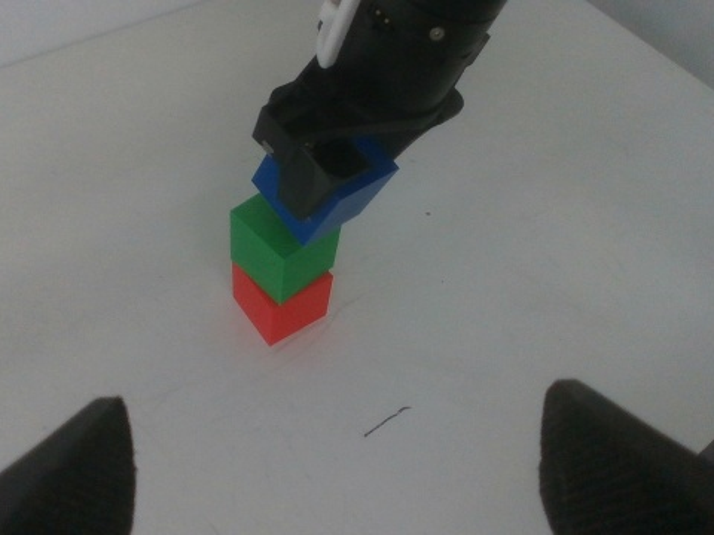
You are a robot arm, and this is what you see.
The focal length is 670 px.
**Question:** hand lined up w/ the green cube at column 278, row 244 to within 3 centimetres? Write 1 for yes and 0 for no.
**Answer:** 0

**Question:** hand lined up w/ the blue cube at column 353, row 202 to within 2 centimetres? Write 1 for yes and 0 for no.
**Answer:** 0

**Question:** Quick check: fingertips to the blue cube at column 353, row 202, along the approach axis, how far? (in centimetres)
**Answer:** Roughly 25.5 centimetres

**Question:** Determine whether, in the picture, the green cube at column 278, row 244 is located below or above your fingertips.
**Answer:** Above

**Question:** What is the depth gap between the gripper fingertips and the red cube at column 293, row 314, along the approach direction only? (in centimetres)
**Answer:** Roughly 32.4 centimetres

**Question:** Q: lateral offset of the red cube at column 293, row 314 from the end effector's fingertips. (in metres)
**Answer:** Left by 0.023 metres

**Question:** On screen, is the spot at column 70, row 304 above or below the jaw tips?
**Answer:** Above

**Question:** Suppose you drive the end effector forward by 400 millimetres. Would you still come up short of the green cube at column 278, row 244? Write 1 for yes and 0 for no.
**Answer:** 0

